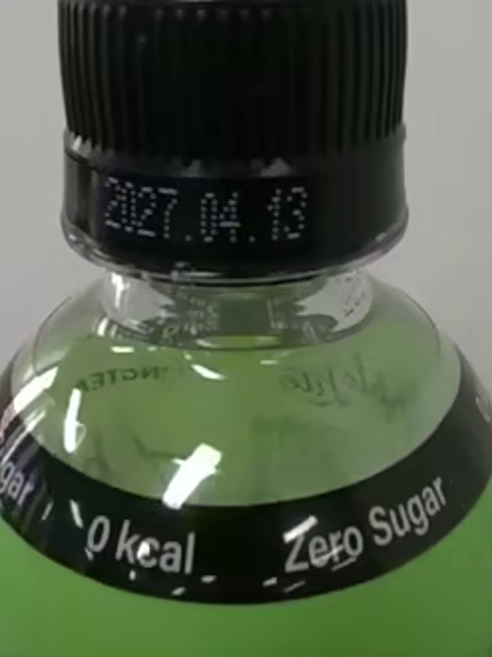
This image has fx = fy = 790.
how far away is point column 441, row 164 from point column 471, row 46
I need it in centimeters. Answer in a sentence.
The direct distance between point column 471, row 46 and point column 441, row 164 works out to 3.5 centimetres.
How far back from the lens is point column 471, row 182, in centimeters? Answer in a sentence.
From the lens, point column 471, row 182 is about 23.4 centimetres away.
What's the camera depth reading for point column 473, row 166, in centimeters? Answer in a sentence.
In camera coordinates, point column 473, row 166 has a depth of 23.2 centimetres.
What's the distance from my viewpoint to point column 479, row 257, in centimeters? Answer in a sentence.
The camera sees point column 479, row 257 at a depth of 24.0 centimetres.
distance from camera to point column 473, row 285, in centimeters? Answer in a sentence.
The range from the camera to point column 473, row 285 is 24.4 centimetres.
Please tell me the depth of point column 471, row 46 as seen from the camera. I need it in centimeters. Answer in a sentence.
Point column 471, row 46 lies at roughly 22.1 centimetres from the camera.
